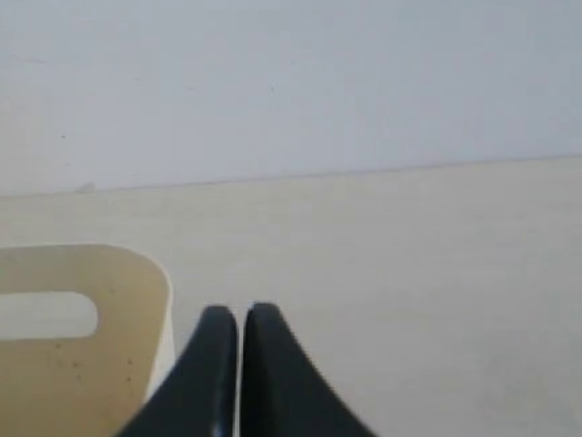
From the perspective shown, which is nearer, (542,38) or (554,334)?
(554,334)

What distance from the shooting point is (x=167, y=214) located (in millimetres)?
649

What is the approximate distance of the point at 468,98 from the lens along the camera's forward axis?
0.663 m

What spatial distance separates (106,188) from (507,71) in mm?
424

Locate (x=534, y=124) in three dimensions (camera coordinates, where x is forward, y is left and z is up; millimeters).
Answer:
(679, -242, 95)

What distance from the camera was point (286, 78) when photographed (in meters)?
0.645

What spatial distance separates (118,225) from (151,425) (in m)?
0.577

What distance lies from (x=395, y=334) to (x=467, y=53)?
307 millimetres

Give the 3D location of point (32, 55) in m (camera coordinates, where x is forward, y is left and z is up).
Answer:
(0.625, 0.251, 0.158)

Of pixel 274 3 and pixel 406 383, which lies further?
pixel 274 3

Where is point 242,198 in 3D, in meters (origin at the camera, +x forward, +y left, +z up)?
(0.672, 0.049, 0.020)

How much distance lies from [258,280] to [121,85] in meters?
0.254

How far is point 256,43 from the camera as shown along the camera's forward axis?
2.056ft

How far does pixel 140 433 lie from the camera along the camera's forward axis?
7.6 cm

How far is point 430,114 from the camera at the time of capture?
2.199 ft

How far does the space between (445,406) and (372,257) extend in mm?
169

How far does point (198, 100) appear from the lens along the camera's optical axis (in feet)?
2.144

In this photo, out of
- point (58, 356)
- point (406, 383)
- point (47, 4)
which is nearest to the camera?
point (58, 356)

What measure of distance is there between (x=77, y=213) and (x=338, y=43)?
311 millimetres

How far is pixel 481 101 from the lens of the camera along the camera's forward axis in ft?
2.181

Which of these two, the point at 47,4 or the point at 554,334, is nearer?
the point at 554,334

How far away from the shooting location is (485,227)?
0.588 m

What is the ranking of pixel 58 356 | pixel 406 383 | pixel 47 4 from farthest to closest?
pixel 47 4
pixel 406 383
pixel 58 356
